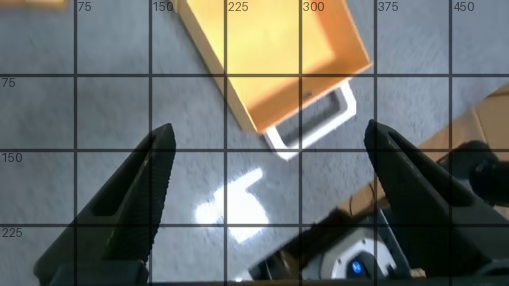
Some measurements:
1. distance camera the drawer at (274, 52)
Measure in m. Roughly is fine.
0.37 meters
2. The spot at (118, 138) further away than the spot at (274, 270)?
No
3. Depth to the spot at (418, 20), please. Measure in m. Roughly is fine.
0.46 meters
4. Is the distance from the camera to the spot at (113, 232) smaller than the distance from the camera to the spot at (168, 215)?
Yes
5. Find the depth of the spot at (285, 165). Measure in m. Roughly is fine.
0.38 meters
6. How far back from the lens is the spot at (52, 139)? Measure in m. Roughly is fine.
0.29 meters
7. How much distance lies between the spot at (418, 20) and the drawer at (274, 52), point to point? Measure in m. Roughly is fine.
0.30 meters
